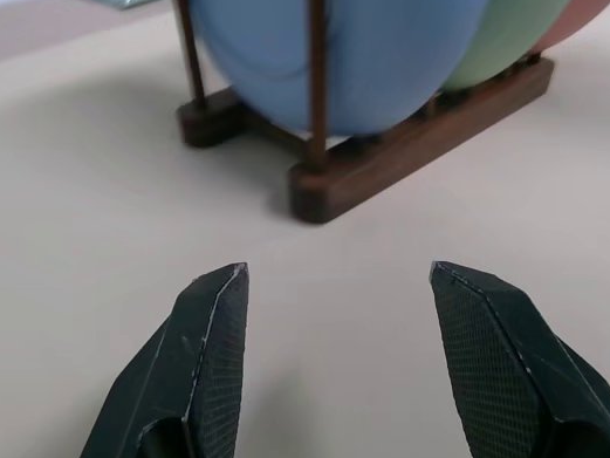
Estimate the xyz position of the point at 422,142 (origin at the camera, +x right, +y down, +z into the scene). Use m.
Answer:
(0.058, -0.043, 0.230)

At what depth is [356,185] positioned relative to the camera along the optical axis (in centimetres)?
21.0

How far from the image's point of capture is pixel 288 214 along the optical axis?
214 mm

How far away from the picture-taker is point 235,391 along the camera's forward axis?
0.083 m

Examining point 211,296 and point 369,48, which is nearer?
point 211,296

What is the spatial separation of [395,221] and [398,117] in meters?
0.046

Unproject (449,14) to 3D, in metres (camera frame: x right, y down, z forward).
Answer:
(0.048, -0.071, 0.154)

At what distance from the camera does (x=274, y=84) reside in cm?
20.5

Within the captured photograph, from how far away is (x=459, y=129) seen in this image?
0.248 m

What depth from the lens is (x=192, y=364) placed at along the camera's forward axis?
65mm

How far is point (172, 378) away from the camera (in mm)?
63

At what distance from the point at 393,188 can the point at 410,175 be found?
1.4cm

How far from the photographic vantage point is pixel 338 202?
0.678 feet

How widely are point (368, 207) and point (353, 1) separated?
9.2 cm

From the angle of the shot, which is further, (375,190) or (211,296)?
(375,190)

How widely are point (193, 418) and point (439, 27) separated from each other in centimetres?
14.6

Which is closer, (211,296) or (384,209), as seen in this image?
(211,296)

